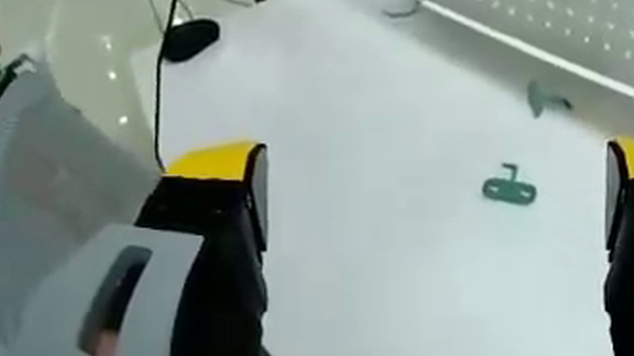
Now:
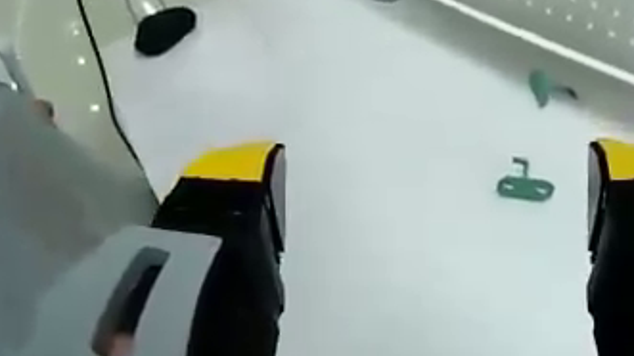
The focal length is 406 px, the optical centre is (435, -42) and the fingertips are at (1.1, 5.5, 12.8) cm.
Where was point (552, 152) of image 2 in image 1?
[542, 159]
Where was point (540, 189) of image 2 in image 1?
[524, 192]
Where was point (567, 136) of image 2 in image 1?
[560, 145]
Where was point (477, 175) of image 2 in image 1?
[469, 180]
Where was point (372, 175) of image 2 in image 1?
[369, 176]
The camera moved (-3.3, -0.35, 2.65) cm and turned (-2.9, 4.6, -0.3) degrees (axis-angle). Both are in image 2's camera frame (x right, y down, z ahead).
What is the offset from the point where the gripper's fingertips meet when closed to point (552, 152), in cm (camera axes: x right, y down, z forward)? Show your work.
In image 1: (542, 159)
Lens distortion: noticeable, but triangulation still works here
Corrected for the turn = (542, 159) rotated by (2.9, -4.6, 0.3) degrees = (505, 131)
Shift in x = 505 - 552 = -47 px
Pixels from centre = 505 - 435 = 70 px
Depth = (focal length * move right - pixels from centre * move ahead) / shift = (406 * (-3.3) - 70 * 2.65) / (-47) = (-1339.8 - 185.5) / (-47) = -1525.3 / (-47) = 32.5 cm
Right of the camera ≈ 10.5 cm
Down from the camera ≈ 17.5 cm
Offset = (right, down, depth) - fingertips = (10.5, 17.5, 32.5) - (1.1, 5.5, 12.8) = (9.4, 12.0, 19.7) cm
Would the fingertips close on that exact spot? no
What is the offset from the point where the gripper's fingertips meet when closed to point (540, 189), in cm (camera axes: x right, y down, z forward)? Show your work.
In image 1: (524, 192)
Lens distortion: noticeable, but triangulation still works here
Corrected for the turn = (524, 192) rotated by (2.9, -4.6, 0.3) degrees = (487, 163)
Shift in x = 487 - 540 = -53 px
Pixels from centre = 487 - 435 = 52 px
Depth = (focal length * move right - pixels from centre * move ahead) / shift = (406 * (-3.3) - 52 * 2.65) / (-53) = (-1339.8 - 137.8) / (-53) = -1477.6 / (-53) = 27.9 cm
Right of the camera ≈ 8.4 cm
Down from the camera ≈ 18.6 cm
Offset = (right, down, depth) - fingertips = (8.4, 18.6, 27.9) - (1.1, 5.5, 12.8) = (7.3, 13.1, 15.1) cm
Would the fingertips close on that exact spot? no
